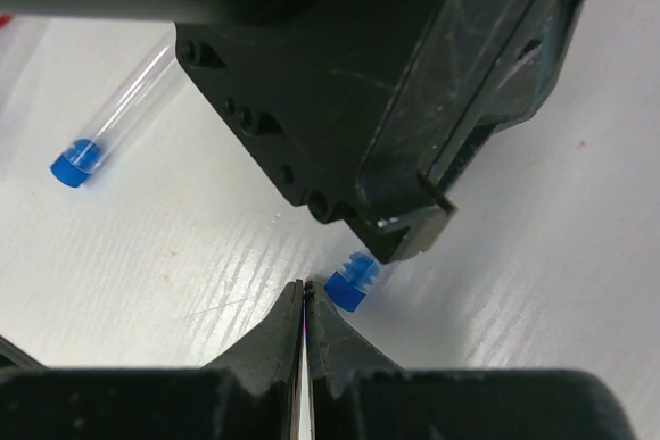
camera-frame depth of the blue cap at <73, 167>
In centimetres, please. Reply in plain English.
The blue cap at <73, 167> lies at roughly 16.8 centimetres from the camera.
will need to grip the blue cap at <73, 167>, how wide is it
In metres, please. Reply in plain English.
From the image, the width of the blue cap at <73, 167> is estimated at 0.012 metres.
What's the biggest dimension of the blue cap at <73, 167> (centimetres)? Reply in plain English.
The true length of the blue cap at <73, 167>, not its pixel size, is 1.9 centimetres.
